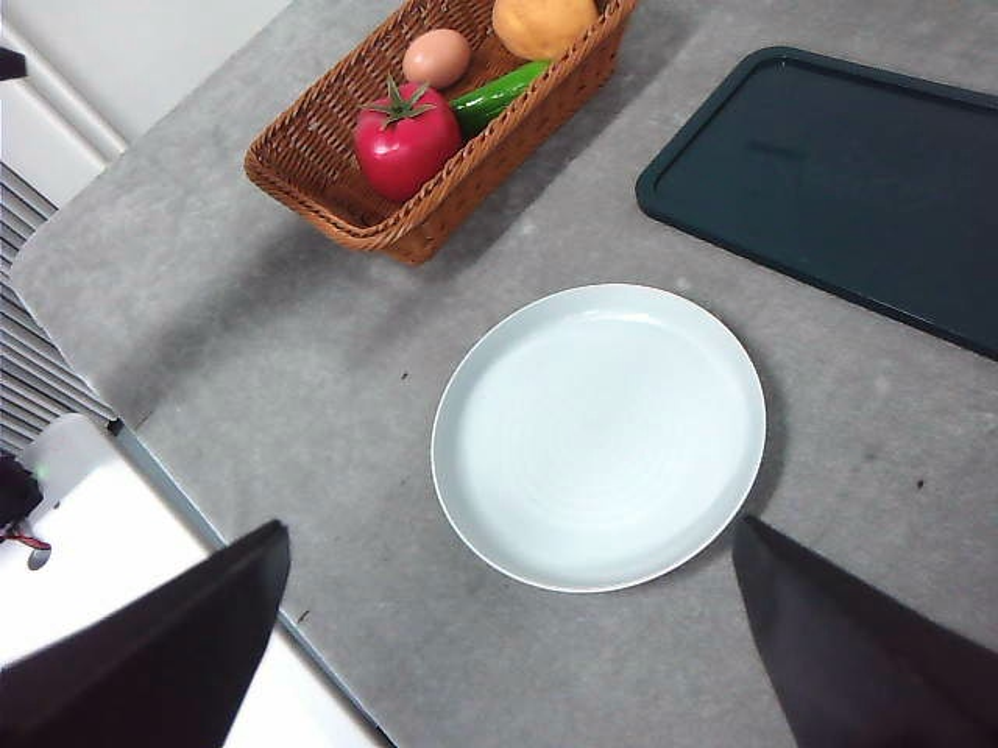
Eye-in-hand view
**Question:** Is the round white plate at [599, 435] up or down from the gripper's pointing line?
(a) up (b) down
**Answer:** (b) down

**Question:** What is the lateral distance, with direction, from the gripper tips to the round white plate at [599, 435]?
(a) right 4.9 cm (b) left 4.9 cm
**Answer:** (a) right 4.9 cm

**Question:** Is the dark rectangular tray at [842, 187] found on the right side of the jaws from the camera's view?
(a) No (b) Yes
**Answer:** (b) Yes

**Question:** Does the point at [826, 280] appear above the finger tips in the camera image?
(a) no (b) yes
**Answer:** (b) yes

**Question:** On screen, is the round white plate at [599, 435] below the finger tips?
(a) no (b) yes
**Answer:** (a) no

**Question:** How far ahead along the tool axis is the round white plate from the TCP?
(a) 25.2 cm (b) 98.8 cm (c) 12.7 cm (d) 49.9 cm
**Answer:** (a) 25.2 cm

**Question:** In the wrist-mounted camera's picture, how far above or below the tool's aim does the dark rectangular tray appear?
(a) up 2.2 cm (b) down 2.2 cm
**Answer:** (a) up 2.2 cm

